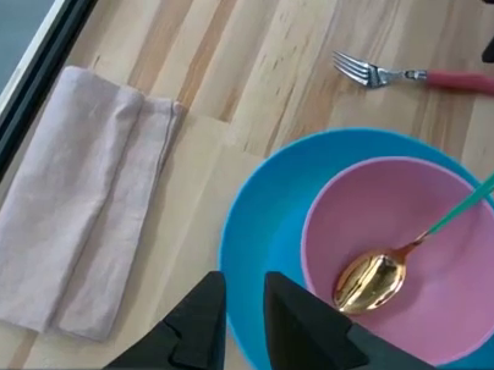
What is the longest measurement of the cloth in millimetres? 233 mm
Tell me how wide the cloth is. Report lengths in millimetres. 123 mm
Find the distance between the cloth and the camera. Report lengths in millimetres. 352 mm
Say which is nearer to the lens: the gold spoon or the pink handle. The gold spoon
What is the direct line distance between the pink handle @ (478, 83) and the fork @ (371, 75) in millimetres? 107 mm
